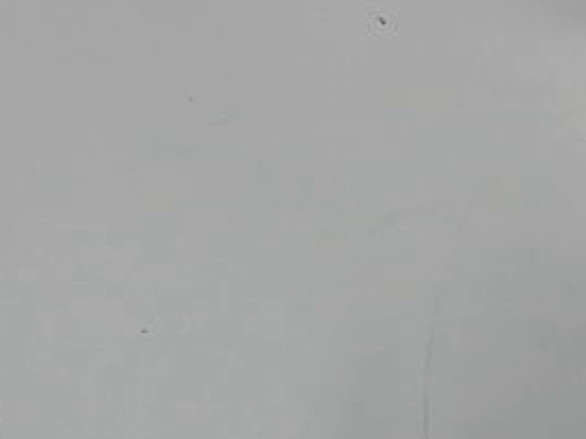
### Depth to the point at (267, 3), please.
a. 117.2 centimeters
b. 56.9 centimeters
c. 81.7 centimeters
b

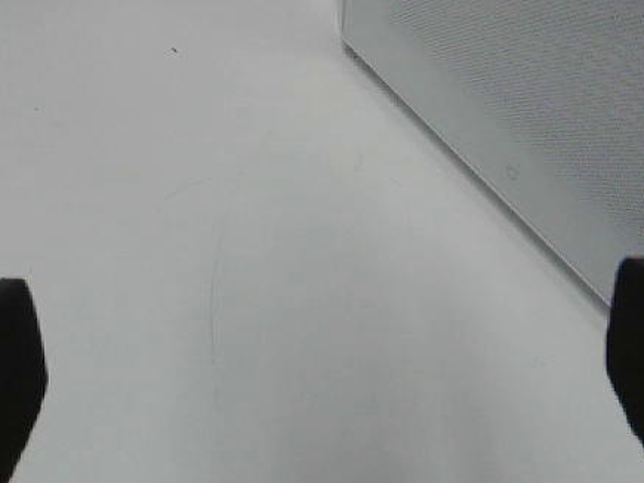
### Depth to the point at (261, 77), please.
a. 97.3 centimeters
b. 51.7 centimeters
b

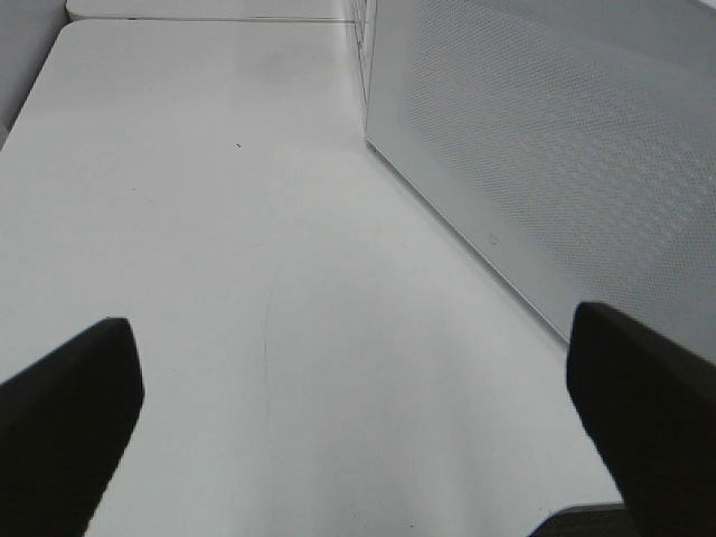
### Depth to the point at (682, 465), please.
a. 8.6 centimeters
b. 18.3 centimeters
a

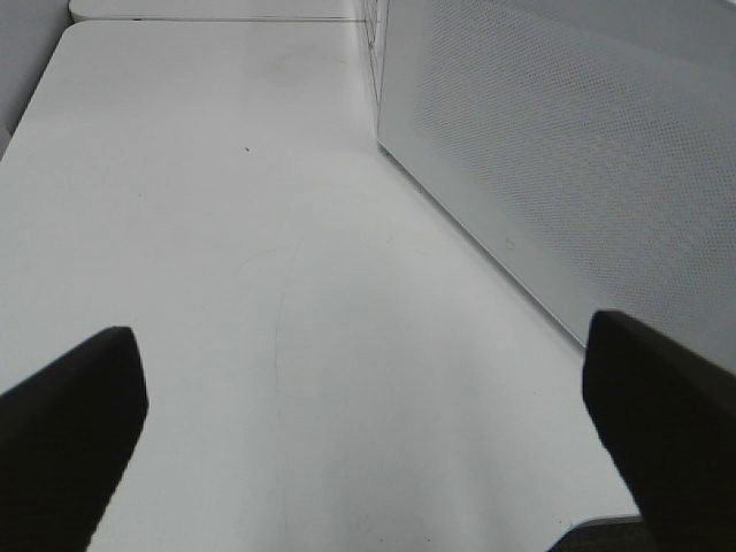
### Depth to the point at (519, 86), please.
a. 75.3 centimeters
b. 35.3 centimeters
b

